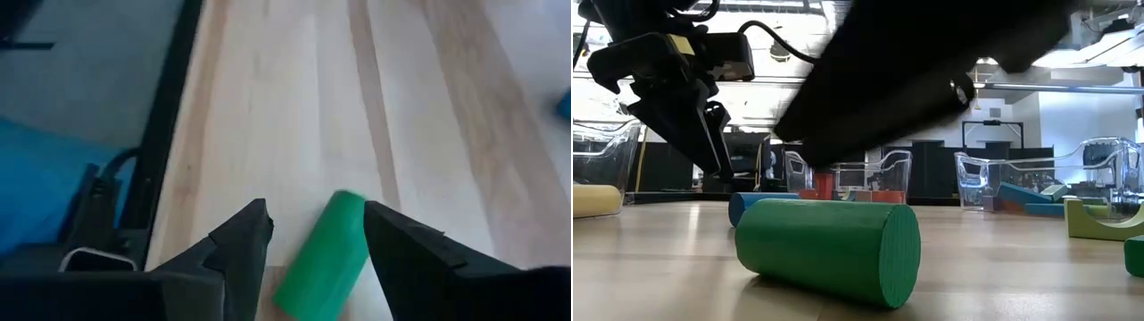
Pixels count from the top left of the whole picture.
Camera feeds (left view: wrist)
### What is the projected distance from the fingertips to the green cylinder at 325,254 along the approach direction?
About 9mm along the axis.

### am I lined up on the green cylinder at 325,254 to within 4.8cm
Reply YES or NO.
YES

